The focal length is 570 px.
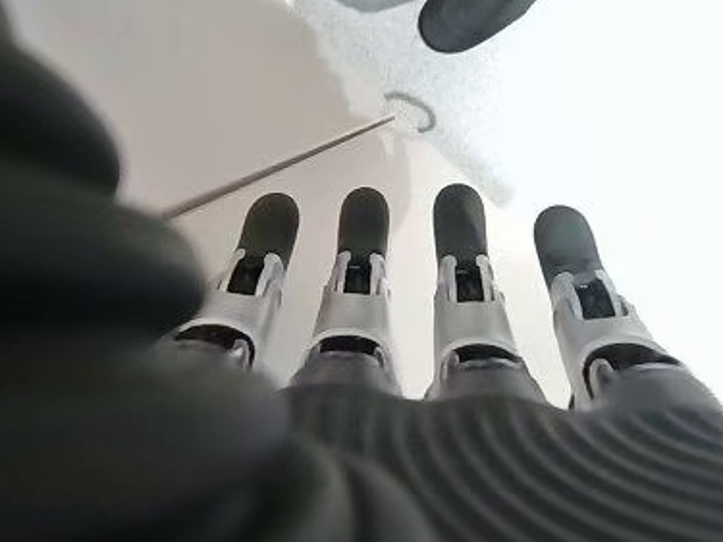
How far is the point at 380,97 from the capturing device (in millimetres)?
542

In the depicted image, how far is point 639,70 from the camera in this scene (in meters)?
0.49

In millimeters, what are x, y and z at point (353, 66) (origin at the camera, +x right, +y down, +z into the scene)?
(-8, -198, 539)

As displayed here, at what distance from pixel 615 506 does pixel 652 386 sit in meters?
0.03

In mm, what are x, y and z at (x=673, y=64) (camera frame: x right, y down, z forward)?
(271, -180, 486)

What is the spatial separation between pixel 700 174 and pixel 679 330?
149 millimetres

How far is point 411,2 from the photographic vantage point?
20.19 inches

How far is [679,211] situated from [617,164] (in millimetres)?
69

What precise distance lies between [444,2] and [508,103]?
108 mm

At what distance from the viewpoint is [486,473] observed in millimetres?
63

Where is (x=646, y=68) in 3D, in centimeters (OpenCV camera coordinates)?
(25.1, -17.8, 49.2)

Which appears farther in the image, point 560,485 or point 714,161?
point 714,161

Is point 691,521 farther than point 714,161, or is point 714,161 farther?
point 714,161

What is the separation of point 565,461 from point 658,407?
0.71 inches

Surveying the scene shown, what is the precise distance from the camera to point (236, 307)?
0.329 ft

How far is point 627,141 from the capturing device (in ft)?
1.68

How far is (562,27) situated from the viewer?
495 millimetres

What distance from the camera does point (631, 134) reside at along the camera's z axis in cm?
51.0

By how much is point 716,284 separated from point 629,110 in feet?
0.59

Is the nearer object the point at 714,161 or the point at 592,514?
the point at 592,514

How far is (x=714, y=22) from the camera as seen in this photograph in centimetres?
47.0
